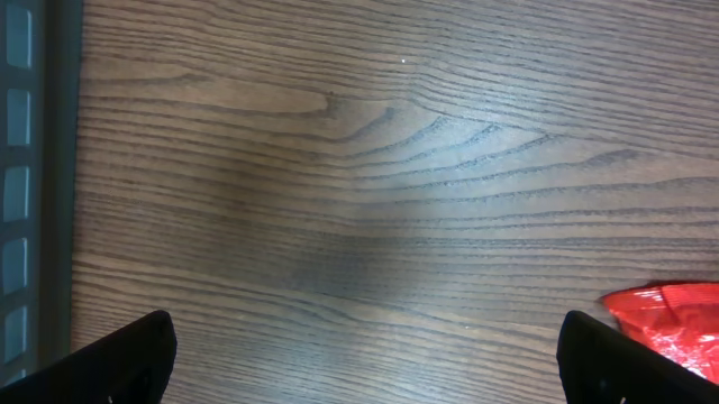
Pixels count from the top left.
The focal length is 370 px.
Should the end effector go left or right so it's aligned with the slim red packet at pixel <667, 314>? Answer: Right
The slim red packet at pixel <667, 314>: still ahead of the fingertips after they advance 200 millimeters in the direction they face? (yes/no) Answer: No
